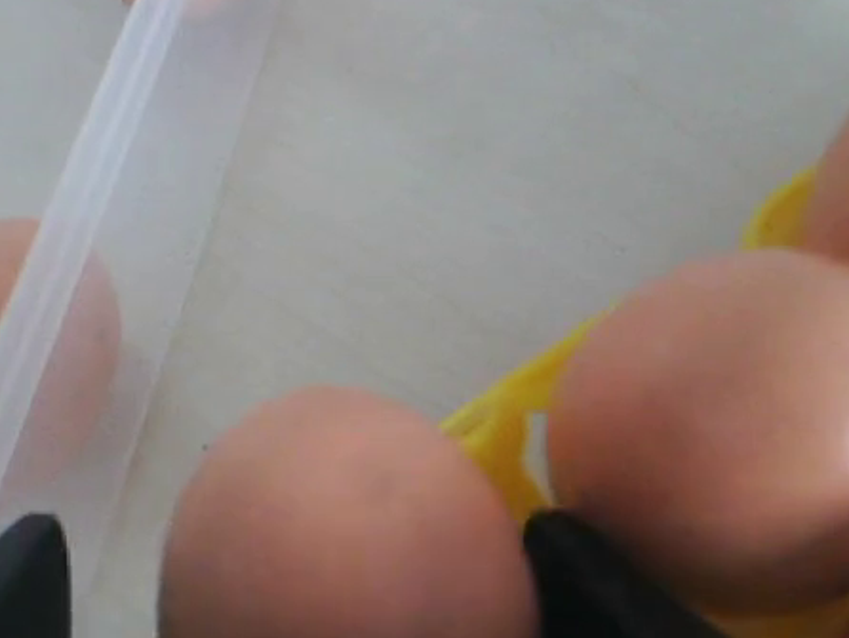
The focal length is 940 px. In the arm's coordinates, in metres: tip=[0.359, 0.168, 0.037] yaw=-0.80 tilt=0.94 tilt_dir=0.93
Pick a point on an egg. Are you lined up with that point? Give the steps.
Egg: pixel (343, 598)
Going straight down, the gripper lands at: (297, 575)
Offset right in the image ~ 0.010 m
Offset up in the image ~ -0.011 m
Image right, in the arm's axes = (cos(yaw), sin(yaw)) = (cos(-0.80), sin(-0.80)) = (0.697, -0.717)
Image up, in the arm's axes = (-sin(yaw), cos(yaw)) = (0.717, 0.697)
Move = offset right * image right + offset up * image up = 0.010 * (0.697, -0.717) + (-0.011) * (0.717, 0.697) = (-0.001, -0.015) m
Goal = tip + move = (0.359, 0.168) + (-0.001, -0.015) = (0.358, 0.153) m
Distance to move = sqrt((-0.001)**2 + (-0.015)**2) = 0.015 m
Lined up (within 0.02 m)? 0.015 < 0.02, so yes
